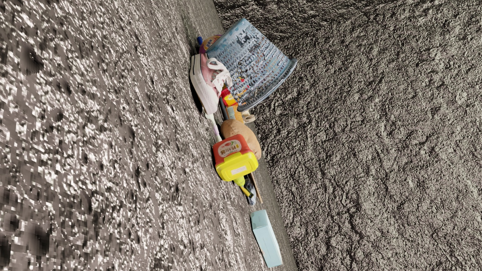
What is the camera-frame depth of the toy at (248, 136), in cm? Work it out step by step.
Opposite edges: (220, 125), (261, 151)
Real size parallel to the image plane ≈ 14.2 cm
Size in pixels = √((261 - 220)² + (151 - 125)²) = 49 px
Focal length ≈ 350 px
Depth = focal length × real size / size in pixels = 350 × 14.2 / 49 = 101.4 cm
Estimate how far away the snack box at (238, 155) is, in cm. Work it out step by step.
Opposite edges: (216, 171), (254, 154)
Real size parallel to the image plane ≈ 9.5 cm
Size in pixels = √((254 - 216)² + (171 - 154)²) = 42 px
Depth = focal length × real size / size in pixels = 350 × 9.5 / 42 = 79.2 cm
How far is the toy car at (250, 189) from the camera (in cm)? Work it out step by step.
Opposite edges: (247, 177), (253, 205)
Real size parallel to the image plane ≈ 9.4 cm
Size in pixels = √((253 - 247)² + (205 - 177)²) = 29 px
Depth = focal length × real size / size in pixels = 350 × 9.4 / 29 = 113.4 cm
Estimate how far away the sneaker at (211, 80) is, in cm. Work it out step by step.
Opposite edges: (191, 56), (217, 110)
Real size parallel to the image plane ≈ 14.7 cm
Size in pixels = √((217 - 191)² + (110 - 56)²) = 60 px
Depth = focal length × real size / size in pixels = 350 × 14.7 / 60 = 85.8 cm
